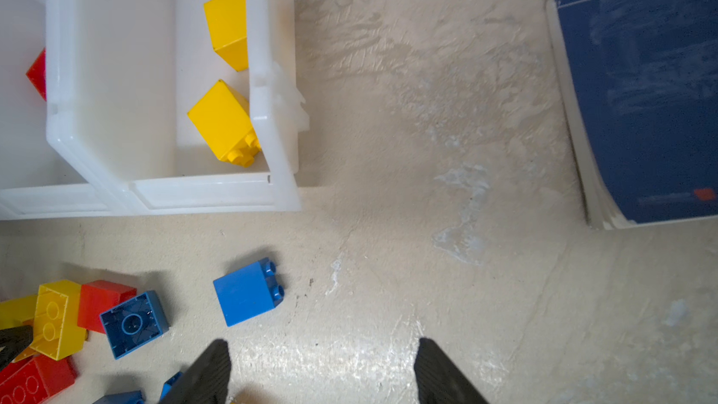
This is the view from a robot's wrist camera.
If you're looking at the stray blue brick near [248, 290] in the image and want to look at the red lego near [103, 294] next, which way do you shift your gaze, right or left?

left

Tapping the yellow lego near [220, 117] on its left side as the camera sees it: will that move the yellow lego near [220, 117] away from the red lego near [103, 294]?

yes

